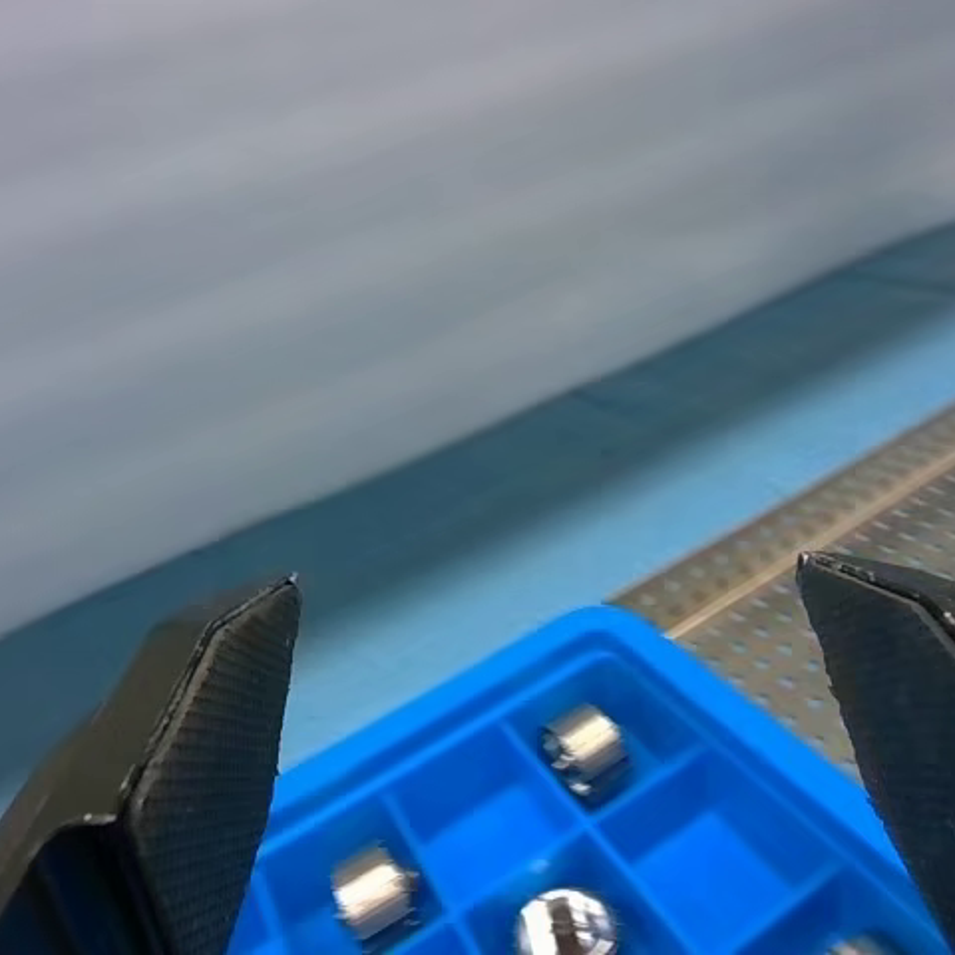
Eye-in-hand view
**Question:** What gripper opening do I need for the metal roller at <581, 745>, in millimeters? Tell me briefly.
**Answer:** About 28 millimetres, judging by the image.

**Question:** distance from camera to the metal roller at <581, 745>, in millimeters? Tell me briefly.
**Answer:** 295 millimetres.

